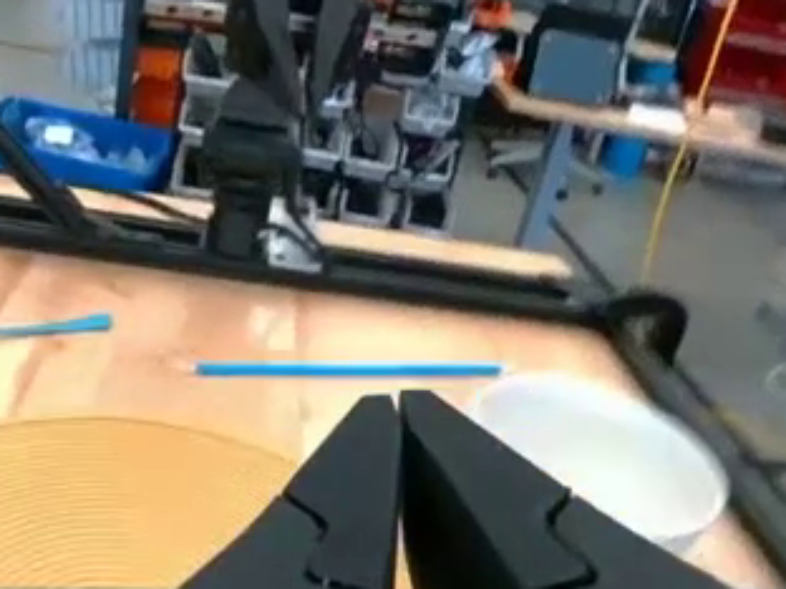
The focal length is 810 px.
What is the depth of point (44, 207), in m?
0.720
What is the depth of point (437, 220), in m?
2.437
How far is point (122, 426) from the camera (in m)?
0.526
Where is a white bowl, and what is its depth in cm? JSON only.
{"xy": [626, 456], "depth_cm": 52.7}
